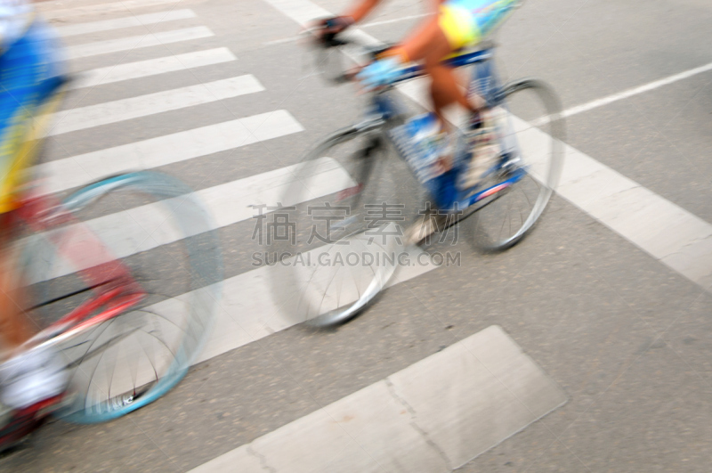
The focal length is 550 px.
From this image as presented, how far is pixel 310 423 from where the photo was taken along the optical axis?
100 inches

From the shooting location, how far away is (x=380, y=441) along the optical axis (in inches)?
97.3

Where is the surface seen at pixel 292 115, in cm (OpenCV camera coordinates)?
(-58, -111, 501)

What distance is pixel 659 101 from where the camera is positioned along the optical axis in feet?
17.5

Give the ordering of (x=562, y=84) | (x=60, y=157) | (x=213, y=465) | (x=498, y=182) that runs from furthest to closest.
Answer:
(x=562, y=84) > (x=60, y=157) > (x=498, y=182) > (x=213, y=465)

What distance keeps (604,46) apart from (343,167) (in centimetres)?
514

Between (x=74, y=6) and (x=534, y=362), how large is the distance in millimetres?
7756

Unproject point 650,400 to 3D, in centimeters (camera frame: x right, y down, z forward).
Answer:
(142, 79, 264)

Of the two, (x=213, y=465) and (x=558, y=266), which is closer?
(x=213, y=465)

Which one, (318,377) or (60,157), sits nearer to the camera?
(318,377)

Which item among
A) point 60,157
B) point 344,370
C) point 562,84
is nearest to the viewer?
point 344,370

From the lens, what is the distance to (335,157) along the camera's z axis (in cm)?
277

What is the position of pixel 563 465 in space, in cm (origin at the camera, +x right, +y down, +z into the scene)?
(90, 99, 237)

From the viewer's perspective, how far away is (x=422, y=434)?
8.21 ft

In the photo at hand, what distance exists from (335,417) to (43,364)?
126cm

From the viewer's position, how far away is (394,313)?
3.12 m

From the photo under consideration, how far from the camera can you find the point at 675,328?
302cm

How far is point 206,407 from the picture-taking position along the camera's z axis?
2.60 meters

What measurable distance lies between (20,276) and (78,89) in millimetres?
3874

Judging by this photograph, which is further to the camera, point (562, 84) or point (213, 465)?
point (562, 84)

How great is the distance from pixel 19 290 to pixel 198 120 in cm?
302

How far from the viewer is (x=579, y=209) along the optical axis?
3.90 m

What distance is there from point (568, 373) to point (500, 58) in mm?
4284
